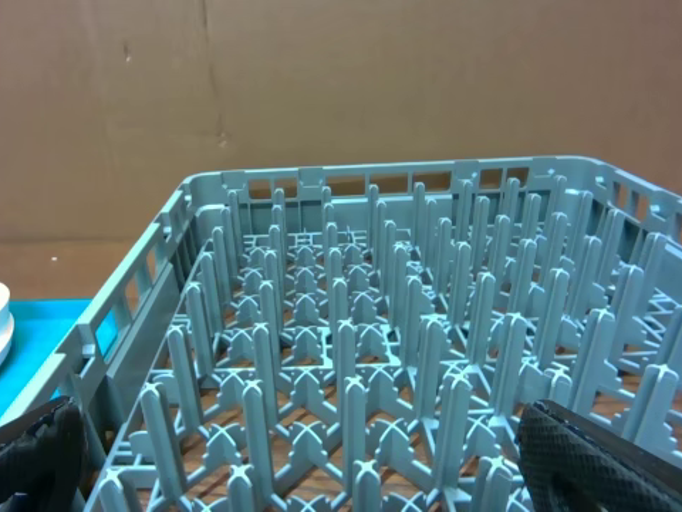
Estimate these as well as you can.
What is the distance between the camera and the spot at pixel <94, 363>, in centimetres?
I'd estimate 27 centimetres.
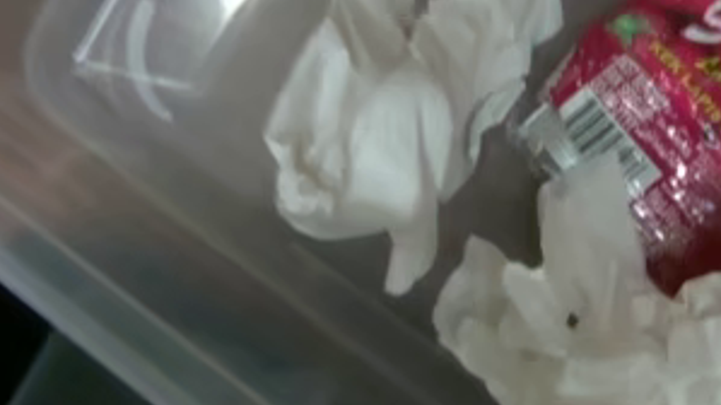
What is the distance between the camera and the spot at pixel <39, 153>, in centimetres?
I'd estimate 28 centimetres.
